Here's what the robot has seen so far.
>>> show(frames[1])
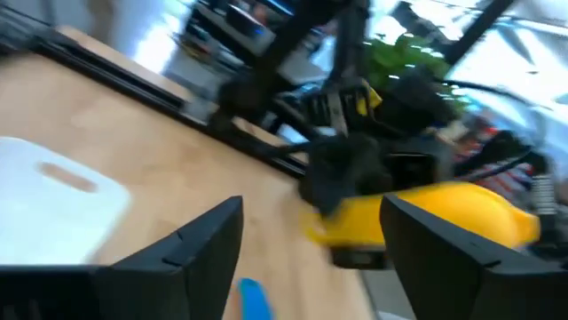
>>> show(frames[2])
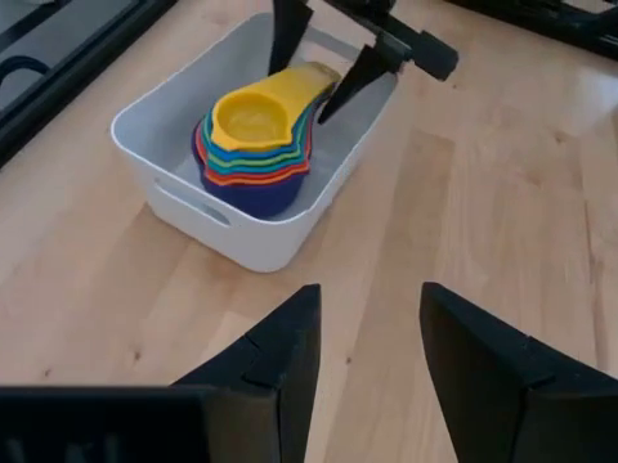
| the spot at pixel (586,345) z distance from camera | 31.8 centimeters |
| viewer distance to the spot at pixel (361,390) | 28.1 centimeters |
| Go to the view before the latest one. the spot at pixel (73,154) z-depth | 41.7 centimeters |
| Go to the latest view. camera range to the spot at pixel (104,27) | 42.8 centimeters |
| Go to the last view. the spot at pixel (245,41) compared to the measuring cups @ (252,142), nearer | The measuring cups @ (252,142) |
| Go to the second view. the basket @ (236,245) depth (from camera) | 29.0 centimeters |
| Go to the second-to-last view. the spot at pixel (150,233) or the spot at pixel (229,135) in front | The spot at pixel (150,233) |
